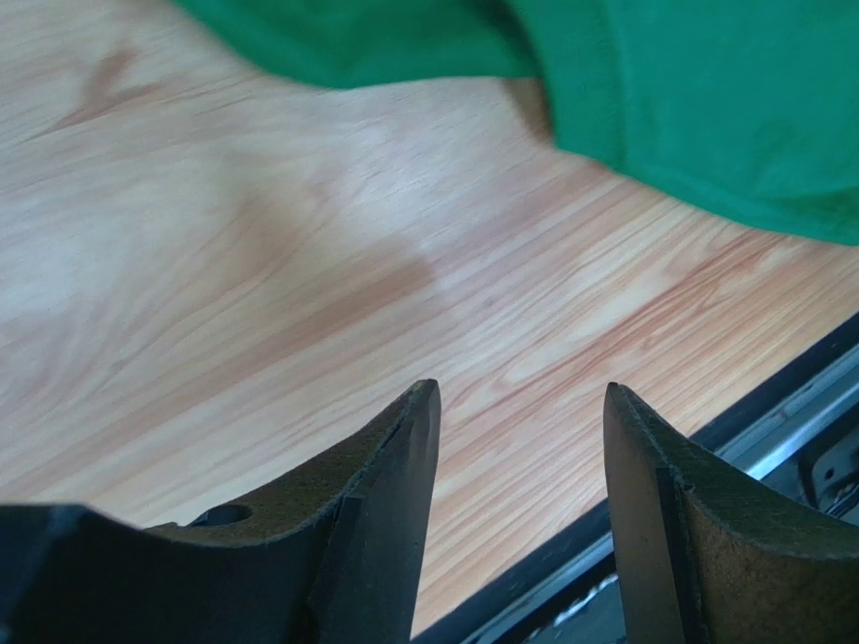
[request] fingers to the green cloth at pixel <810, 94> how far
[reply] 16.6 centimetres
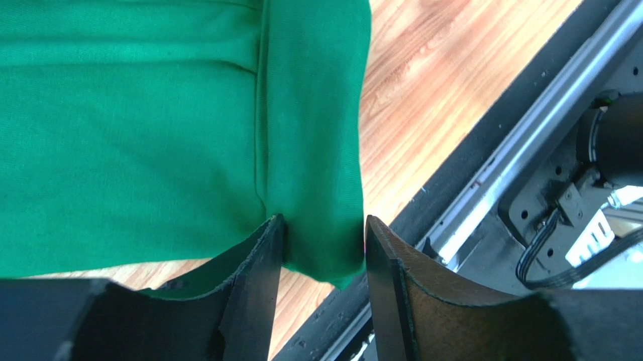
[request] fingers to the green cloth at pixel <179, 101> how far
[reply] 8.3 centimetres
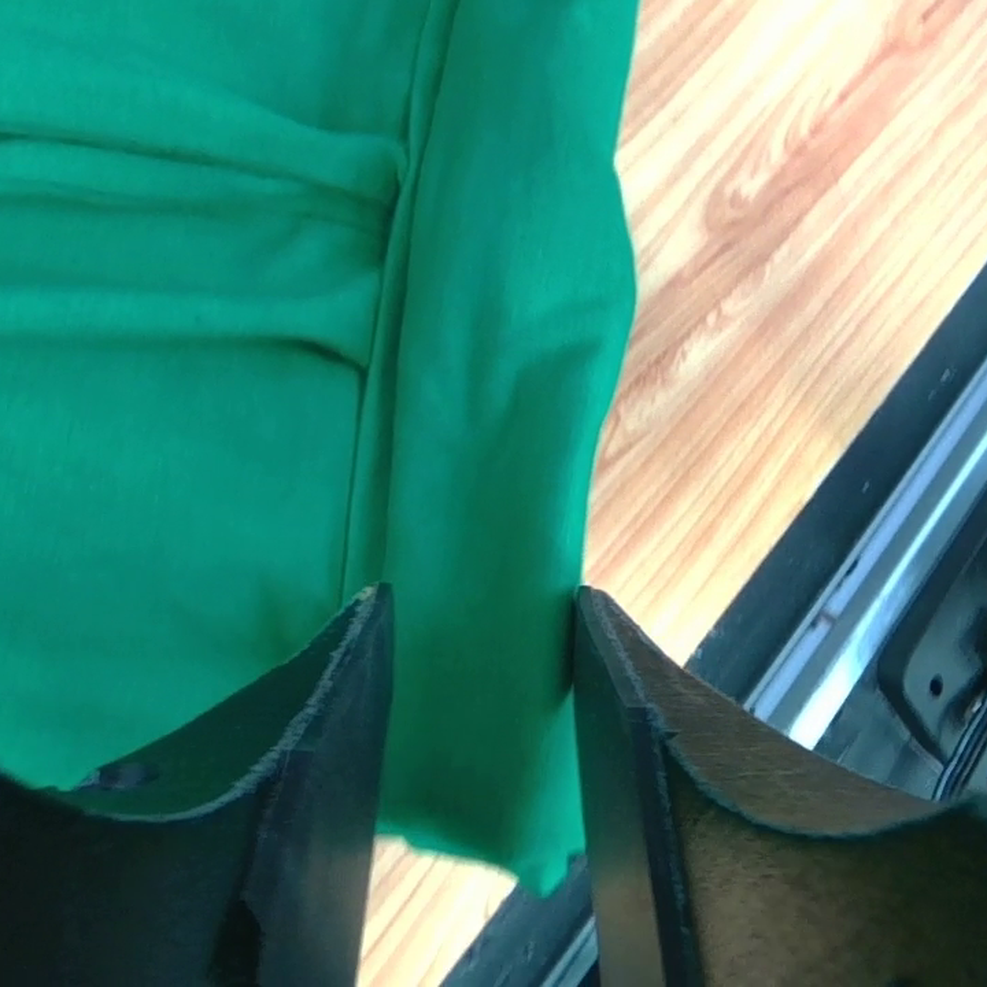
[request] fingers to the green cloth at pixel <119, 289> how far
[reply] 8.6 centimetres
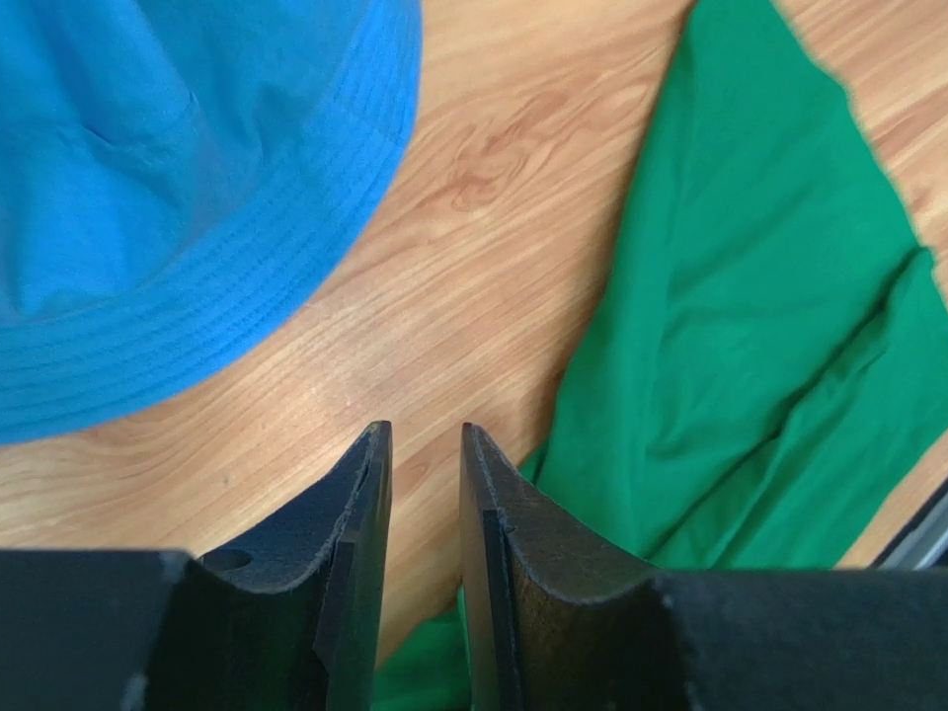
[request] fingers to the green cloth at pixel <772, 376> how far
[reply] 31.0 centimetres
